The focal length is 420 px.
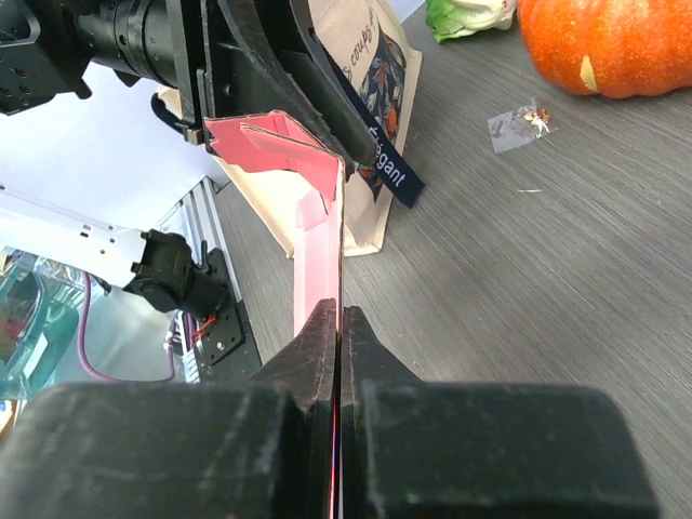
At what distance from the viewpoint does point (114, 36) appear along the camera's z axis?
252mm

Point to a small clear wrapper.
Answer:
(515, 121)

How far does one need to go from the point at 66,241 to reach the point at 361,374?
502mm

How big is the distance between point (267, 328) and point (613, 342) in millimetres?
392

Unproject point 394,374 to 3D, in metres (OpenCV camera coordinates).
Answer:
(0.009, 0.023, 0.084)

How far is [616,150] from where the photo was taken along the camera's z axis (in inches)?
15.96

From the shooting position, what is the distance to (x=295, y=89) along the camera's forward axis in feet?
0.74

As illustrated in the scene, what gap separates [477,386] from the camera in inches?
1.36

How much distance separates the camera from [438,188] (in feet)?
1.66

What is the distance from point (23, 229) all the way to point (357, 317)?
47.6 centimetres

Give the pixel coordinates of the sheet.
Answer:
(319, 260)

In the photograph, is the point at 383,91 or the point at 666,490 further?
the point at 383,91

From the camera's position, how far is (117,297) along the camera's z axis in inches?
32.70

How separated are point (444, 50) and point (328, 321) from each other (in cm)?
60.2

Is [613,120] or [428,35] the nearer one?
[613,120]

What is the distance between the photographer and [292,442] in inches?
1.74

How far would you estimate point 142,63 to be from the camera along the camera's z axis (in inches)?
9.94

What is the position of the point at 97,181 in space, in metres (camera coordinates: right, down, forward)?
(-0.457, -0.143, 0.769)

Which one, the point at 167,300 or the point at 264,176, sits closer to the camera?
the point at 264,176
